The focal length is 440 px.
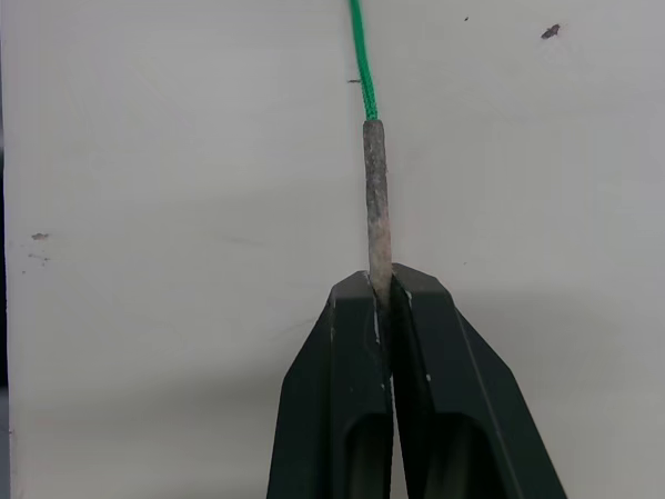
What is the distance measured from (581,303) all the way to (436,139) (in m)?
0.053

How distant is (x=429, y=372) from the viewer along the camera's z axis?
63 mm

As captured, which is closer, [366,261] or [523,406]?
[523,406]

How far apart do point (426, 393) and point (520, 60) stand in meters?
0.092

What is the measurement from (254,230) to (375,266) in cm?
3.6

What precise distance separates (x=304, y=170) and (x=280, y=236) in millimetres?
17

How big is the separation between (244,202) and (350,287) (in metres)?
0.042

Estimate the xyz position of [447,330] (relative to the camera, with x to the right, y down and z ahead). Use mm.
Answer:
(18, 13, 69)

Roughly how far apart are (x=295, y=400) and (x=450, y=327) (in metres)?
0.027

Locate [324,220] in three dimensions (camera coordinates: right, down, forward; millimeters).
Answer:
(-2, -7, 107)

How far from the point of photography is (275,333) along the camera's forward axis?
0.105 m

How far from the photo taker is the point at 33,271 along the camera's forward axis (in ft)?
0.357

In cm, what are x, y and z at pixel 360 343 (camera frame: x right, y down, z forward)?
(0.4, 1.5, 6.8)

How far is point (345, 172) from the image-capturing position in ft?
0.353

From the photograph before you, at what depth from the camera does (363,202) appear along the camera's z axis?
0.106 m

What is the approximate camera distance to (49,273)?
0.353 ft

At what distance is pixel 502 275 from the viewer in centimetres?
10.4

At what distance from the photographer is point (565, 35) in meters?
0.113

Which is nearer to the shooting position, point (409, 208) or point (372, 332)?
point (372, 332)

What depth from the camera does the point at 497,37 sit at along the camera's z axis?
0.368ft
